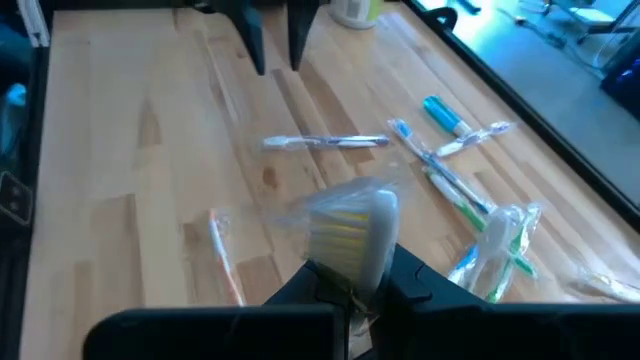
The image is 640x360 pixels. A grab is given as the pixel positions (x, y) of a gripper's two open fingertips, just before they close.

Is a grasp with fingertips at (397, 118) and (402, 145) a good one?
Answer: No

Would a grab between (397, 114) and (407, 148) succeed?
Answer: No

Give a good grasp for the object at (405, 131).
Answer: [[388, 137], [411, 125]]

